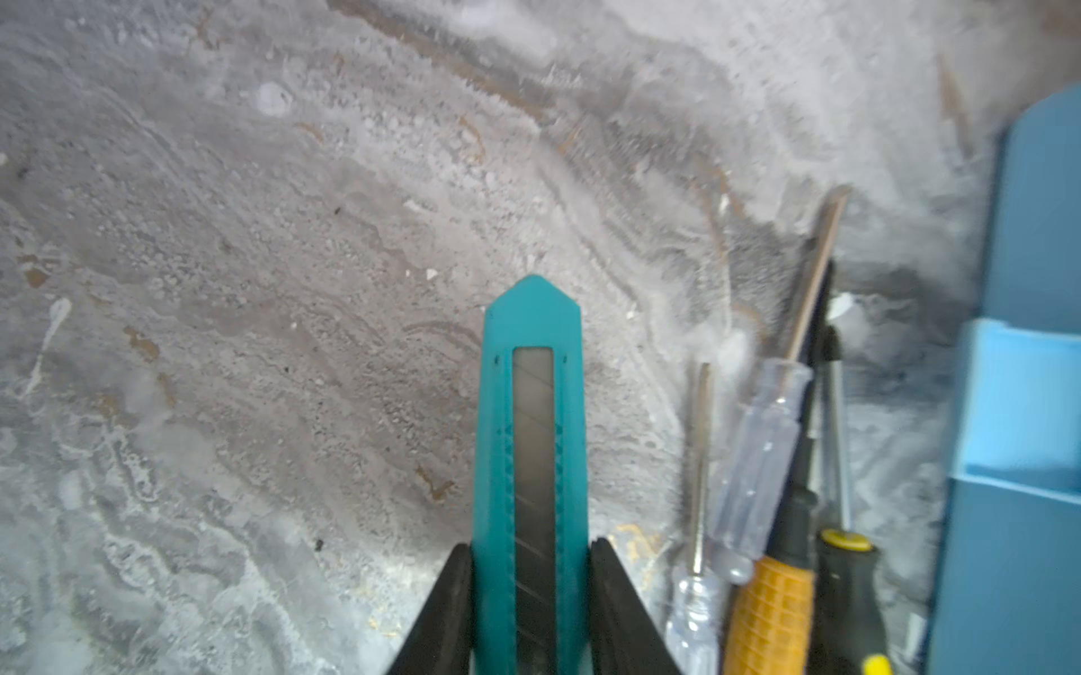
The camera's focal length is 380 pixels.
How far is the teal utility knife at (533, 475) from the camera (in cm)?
8.9
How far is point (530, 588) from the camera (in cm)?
8.0
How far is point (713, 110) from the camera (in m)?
0.143
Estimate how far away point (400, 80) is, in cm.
12.7
